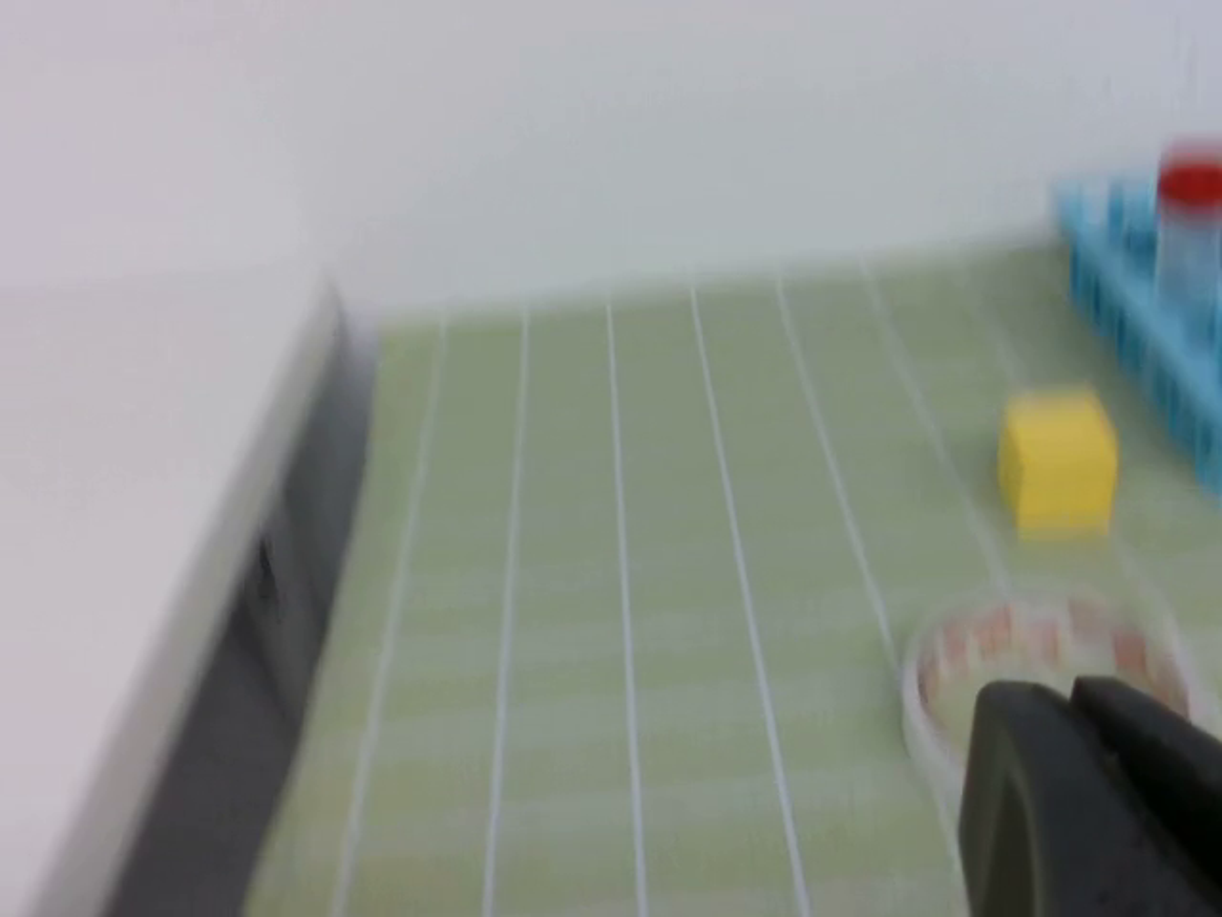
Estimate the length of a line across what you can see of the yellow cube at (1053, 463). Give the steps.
Real span ≈ 4.8 cm
Opposite edges: (997, 470), (1117, 457)
Span in the image = sqrt((1117 - 997)^2 + (470 - 457)^2) = 121 px
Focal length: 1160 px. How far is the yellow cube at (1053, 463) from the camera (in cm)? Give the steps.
Distance from the camera = focal length * real span / span in the image = 1160 * 4.8 / 121 = 46.0 cm
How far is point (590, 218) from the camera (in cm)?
68.6
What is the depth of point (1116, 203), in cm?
61.2
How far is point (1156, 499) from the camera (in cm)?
49.1
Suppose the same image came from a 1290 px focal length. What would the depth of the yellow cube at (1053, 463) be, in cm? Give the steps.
Distance from the camera = focal length * real span / span in the image = 1290 * 4.8 / 121 = 51.2 cm
